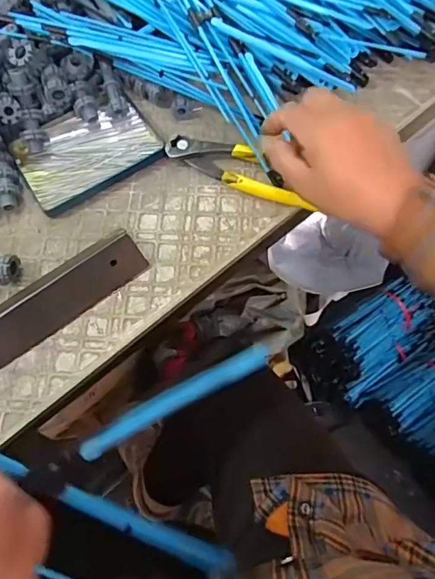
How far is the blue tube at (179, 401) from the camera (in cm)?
24.9
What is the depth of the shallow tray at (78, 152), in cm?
45.3
